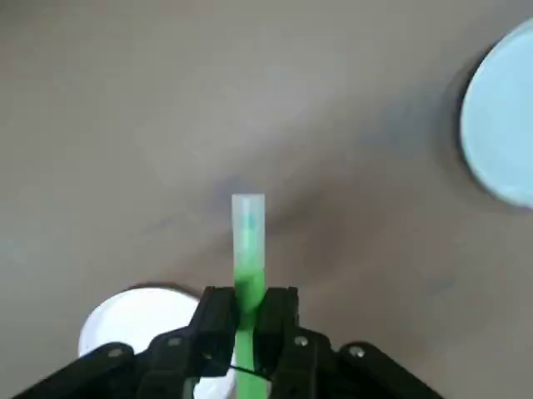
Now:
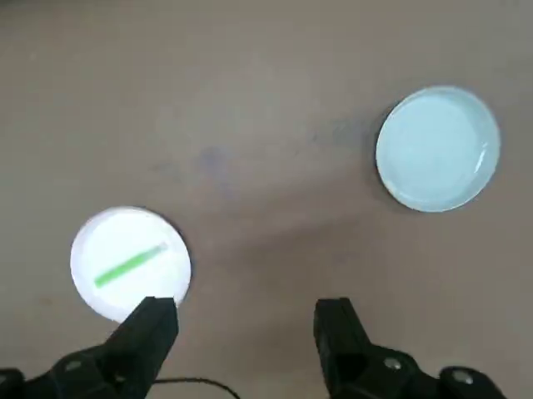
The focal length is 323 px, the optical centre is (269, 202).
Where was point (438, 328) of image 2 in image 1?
out of view
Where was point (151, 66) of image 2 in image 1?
[118, 94]
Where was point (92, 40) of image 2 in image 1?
[31, 79]
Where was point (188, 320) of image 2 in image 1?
out of view
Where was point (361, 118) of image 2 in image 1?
[426, 95]
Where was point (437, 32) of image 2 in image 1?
out of view
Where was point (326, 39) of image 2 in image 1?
out of view
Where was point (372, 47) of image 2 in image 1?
out of view
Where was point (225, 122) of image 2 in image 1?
[234, 147]
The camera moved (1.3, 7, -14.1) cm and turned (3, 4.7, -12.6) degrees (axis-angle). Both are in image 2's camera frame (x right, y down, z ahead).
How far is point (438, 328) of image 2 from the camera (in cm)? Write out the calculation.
Same point in image 1: out of view, so can't triangulate
Estimated depth ≈ 53.2 cm
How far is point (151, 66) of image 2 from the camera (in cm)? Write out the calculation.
Same point in image 1: (118, 94)
Lens distortion: small
Without the rotation = (118, 94) rotated by (-3, -4.7, 12.6) degrees = (114, 75)
Disparity in x = 114 − 151 = -37 px
Pixels from centre = 114 − 269 = -155 px
Depth = (focal length × move right − pixels from centre × move ahead) / disparity = (323 × 1.3 − (-155) × (-14.1)) / (-37) = (419.9 − 2185.5) / (-37) = -1765.6 / (-37) = 47.7 cm
